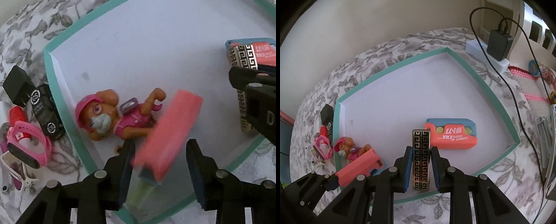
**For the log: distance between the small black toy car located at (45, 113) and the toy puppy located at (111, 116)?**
85mm

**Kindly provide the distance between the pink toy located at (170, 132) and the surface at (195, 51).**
102mm

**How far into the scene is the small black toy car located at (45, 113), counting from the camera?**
161mm

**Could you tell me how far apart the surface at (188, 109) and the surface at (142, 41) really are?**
108mm

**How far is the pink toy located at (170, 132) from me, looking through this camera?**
111mm

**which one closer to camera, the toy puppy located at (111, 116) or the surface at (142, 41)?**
The toy puppy located at (111, 116)

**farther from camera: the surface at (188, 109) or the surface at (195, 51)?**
The surface at (195, 51)

